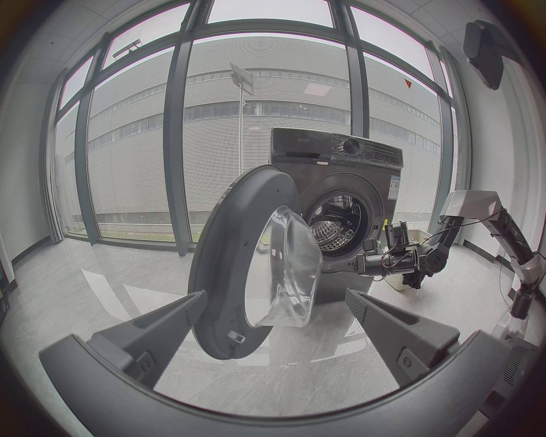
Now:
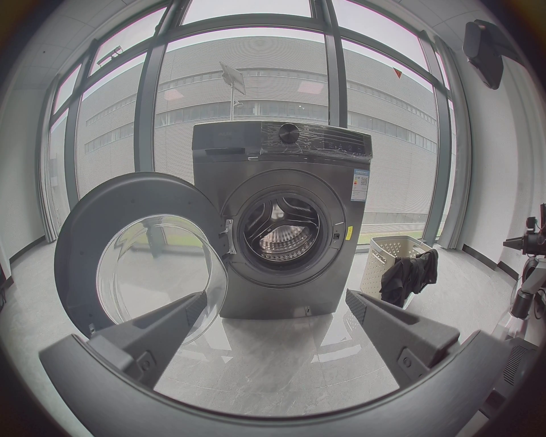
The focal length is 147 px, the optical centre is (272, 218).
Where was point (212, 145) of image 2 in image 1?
[293, 148]
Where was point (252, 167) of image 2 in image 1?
[323, 170]
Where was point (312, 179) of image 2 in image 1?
[364, 182]
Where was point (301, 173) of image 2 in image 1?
[357, 177]
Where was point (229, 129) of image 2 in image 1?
[306, 136]
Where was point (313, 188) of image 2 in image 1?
[364, 189]
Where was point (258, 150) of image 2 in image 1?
[330, 157]
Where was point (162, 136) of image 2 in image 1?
[192, 133]
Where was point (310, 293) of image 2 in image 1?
[352, 277]
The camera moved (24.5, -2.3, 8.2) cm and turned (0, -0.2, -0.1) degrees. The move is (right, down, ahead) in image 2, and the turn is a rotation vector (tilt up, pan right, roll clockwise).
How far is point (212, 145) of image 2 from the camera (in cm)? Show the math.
In image 1: (293, 148)
Lens distortion: too large to triangulate
Depth by eye: about 38.3 cm
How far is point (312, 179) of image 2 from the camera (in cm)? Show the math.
In image 1: (364, 182)
Lens distortion: too large to triangulate
Depth by eye: about 43.7 cm
